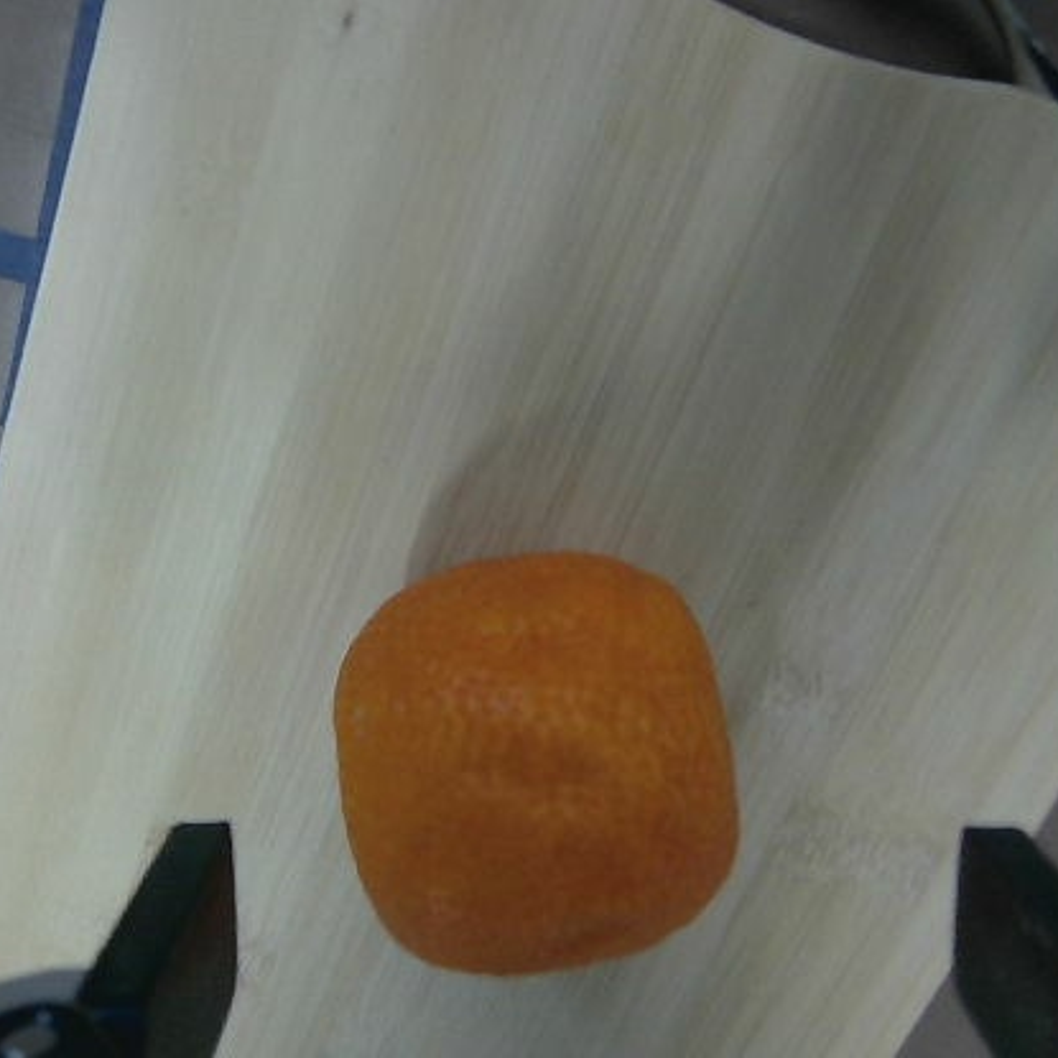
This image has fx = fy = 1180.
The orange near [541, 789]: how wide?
2.6 inches
